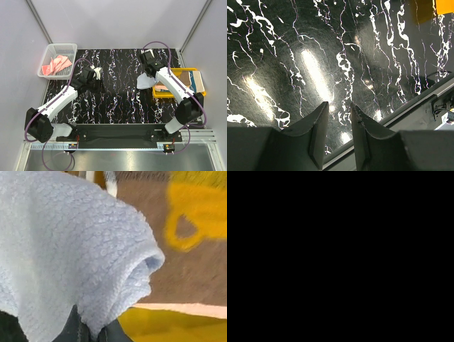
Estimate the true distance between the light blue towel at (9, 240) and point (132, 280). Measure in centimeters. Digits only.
7.4
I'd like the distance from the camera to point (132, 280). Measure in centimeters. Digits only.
12.4
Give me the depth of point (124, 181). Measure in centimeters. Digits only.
23.3
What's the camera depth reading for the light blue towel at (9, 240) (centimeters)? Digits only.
16.6
